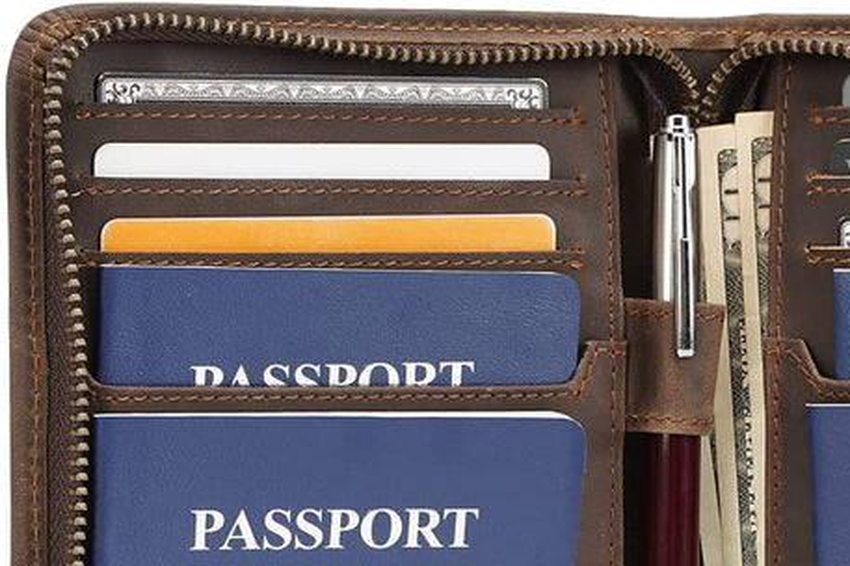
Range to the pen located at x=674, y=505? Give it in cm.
~52.0 cm
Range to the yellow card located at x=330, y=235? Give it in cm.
~50.3 cm
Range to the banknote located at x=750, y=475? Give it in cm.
~52.6 cm
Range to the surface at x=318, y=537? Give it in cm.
~49.8 cm
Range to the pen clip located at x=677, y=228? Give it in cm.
~51.7 cm
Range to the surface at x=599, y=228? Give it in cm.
~51.3 cm
